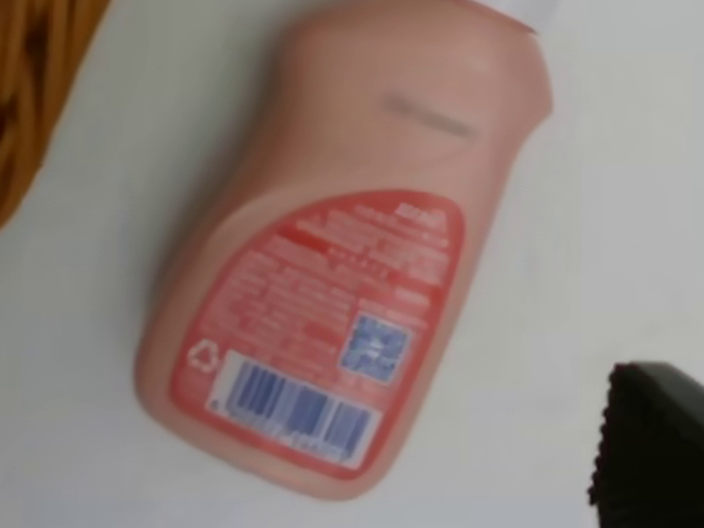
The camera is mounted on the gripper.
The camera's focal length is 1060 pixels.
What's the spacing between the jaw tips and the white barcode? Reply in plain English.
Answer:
6.1 centimetres away.
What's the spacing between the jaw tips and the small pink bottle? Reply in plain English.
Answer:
5.9 centimetres away.
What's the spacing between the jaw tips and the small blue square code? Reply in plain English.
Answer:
6.0 centimetres away.
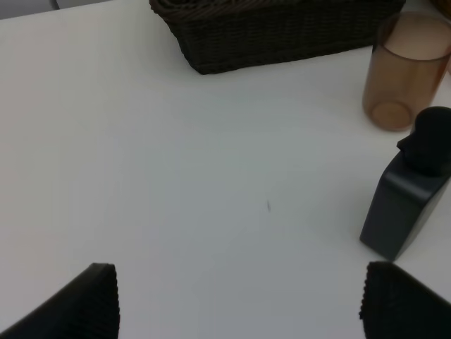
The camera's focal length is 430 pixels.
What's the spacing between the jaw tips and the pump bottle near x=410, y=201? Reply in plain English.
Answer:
19.4 centimetres away.
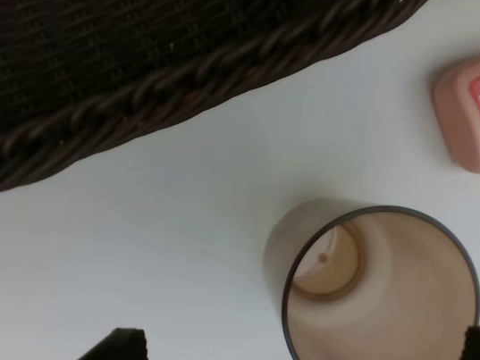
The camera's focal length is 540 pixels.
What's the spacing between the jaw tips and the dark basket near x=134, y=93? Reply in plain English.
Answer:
8.9 centimetres away.
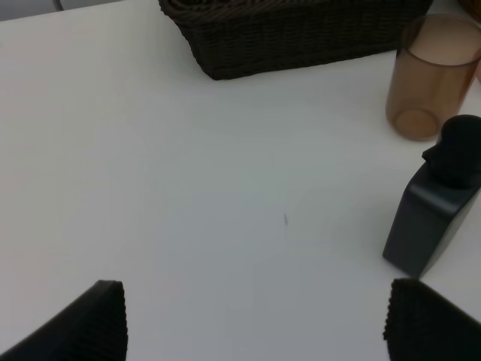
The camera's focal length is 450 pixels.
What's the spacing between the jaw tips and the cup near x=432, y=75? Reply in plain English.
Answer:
30.2 centimetres away.
